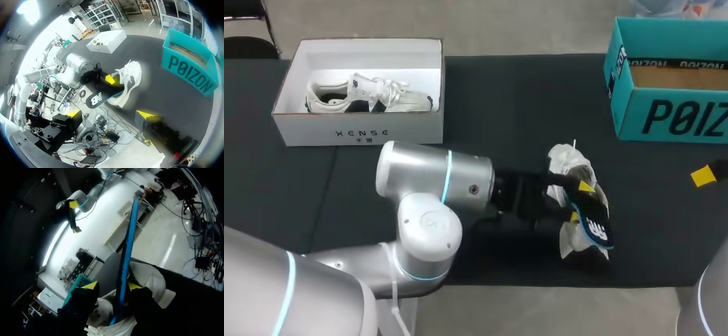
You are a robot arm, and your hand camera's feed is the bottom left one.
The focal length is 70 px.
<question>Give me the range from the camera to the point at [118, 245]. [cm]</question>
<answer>318.3 centimeters</answer>
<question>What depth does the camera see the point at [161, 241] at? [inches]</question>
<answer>50.8 inches</answer>
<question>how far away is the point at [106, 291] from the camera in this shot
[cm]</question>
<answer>35.3 centimeters</answer>
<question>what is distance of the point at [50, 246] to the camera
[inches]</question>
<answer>83.8 inches</answer>
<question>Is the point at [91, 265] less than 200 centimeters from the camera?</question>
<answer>No</answer>
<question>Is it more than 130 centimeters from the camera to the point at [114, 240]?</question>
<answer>Yes</answer>
